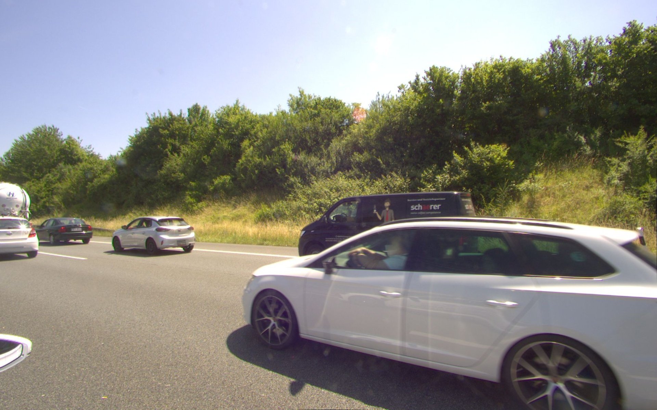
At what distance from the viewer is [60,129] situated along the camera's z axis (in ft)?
180

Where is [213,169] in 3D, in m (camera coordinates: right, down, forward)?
(-11.09, -3.86, 32.27)

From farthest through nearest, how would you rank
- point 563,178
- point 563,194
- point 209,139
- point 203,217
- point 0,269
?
point 209,139, point 203,217, point 563,178, point 563,194, point 0,269

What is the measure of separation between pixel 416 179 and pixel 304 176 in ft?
32.1

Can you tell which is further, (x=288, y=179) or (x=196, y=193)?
(x=196, y=193)

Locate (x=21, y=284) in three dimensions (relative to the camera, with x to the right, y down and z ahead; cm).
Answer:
(-669, 153, 731)

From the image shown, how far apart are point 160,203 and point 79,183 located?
76.0 ft

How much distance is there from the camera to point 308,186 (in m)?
25.1

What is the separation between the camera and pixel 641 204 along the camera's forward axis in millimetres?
12639

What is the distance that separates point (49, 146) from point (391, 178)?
5793cm

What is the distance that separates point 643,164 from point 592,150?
303 cm

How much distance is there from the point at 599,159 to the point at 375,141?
1395cm

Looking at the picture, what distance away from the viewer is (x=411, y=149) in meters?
23.3

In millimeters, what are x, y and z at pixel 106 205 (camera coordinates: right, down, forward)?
(-24882, -640, 37520)

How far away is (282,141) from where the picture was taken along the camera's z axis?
91.9 ft

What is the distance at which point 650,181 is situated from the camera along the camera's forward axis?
1412cm

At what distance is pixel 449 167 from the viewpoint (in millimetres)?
18776

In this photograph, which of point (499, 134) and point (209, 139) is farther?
point (209, 139)

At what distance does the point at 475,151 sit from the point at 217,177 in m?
22.6

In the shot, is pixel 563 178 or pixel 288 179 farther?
pixel 288 179

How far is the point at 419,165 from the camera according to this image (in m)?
19.6

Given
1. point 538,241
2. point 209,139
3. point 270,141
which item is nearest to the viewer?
point 538,241

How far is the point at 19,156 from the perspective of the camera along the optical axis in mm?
55889
